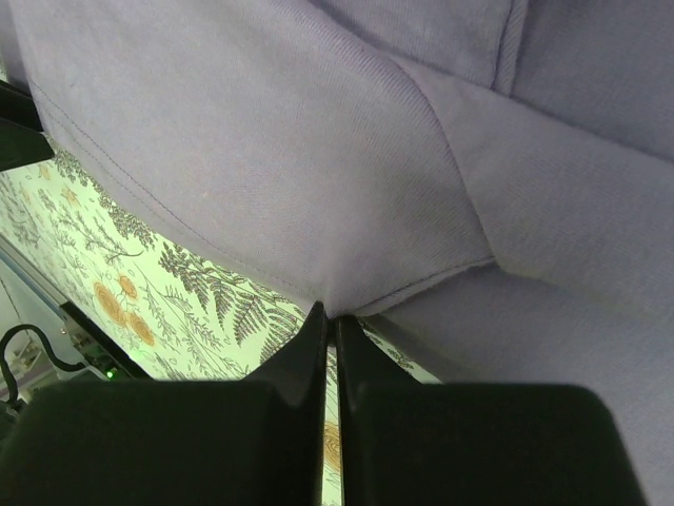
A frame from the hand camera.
The spot at (21,118) sits 19.5 cm from the camera.
The distance of the spot at (628,58) from the spot at (450,59) is about 3.2 cm.
The distance between the lens and the spot at (628,58) is 7.3 cm.
Measured point to point, the spot at (453,290) and the spot at (21,118) are 21.4 cm apart.
The spot at (158,16) lies at roughly 12.2 cm from the camera.
Along the camera's viewing axis, the spot at (453,290) is 10.9 cm out.
The depth of the spot at (158,44) exceeds that of the spot at (450,59) by 4.1 cm.
